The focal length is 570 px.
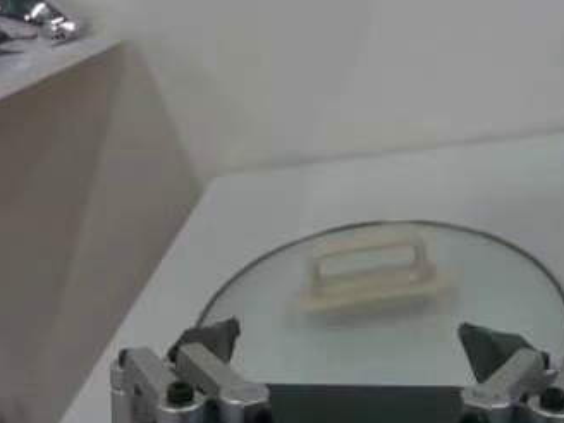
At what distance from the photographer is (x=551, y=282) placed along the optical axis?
0.420m

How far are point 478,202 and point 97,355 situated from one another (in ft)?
2.181

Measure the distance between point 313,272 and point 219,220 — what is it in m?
0.248

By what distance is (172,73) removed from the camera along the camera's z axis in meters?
0.713

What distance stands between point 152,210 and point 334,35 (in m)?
0.349

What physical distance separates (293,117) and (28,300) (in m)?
0.508

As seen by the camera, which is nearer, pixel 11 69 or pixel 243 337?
pixel 243 337

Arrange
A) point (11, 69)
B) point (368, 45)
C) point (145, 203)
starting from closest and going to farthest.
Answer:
1. point (11, 69)
2. point (368, 45)
3. point (145, 203)

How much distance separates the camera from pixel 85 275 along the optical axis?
0.868 m

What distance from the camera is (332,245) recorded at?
40.3 centimetres

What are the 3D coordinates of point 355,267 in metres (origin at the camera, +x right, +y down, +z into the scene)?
(0.054, 0.040, 0.409)

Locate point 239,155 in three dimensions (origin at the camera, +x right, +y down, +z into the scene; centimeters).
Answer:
(-5.4, -7.4, 75.2)

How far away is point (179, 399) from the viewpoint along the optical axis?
15.4cm

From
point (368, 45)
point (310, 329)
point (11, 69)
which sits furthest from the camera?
point (368, 45)

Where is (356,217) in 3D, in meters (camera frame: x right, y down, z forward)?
(0.078, 0.006, 0.579)

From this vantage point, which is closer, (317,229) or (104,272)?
(317,229)

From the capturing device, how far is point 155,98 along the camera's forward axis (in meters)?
0.731

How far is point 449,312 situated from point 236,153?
1.347 ft

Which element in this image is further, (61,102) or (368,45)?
(61,102)

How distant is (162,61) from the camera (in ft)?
2.323

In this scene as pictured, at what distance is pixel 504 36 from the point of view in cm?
63.8

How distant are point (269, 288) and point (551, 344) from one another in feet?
0.747

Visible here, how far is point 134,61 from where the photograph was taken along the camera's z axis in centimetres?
71.3
